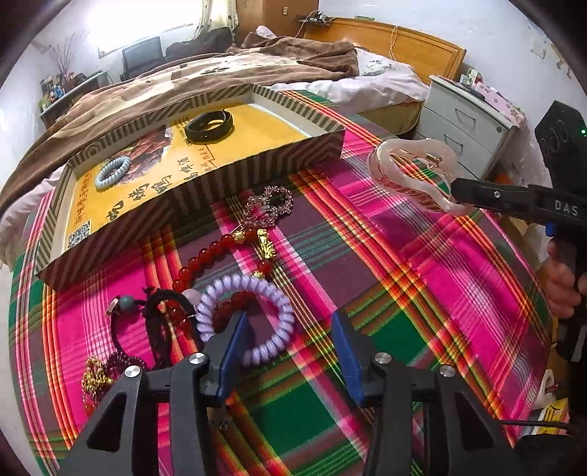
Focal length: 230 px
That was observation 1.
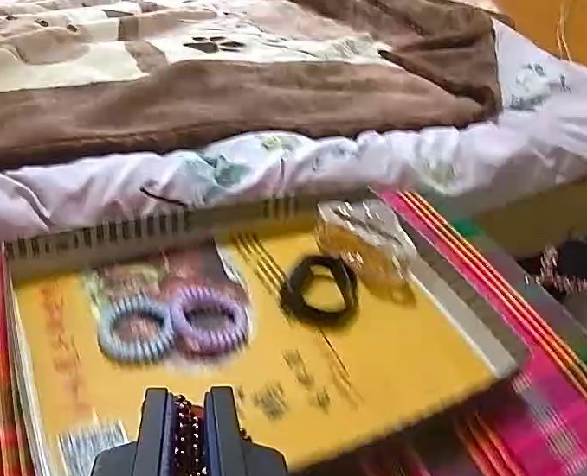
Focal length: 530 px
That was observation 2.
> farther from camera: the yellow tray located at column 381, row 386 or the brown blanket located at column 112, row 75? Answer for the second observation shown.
the brown blanket
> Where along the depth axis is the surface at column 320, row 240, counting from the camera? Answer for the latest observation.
around 0.454 meters
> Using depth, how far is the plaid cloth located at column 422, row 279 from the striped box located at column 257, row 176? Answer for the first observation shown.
around 0.156 meters
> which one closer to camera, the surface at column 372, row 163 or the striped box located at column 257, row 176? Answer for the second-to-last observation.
the surface at column 372, row 163
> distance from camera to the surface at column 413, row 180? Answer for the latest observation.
around 0.782 meters
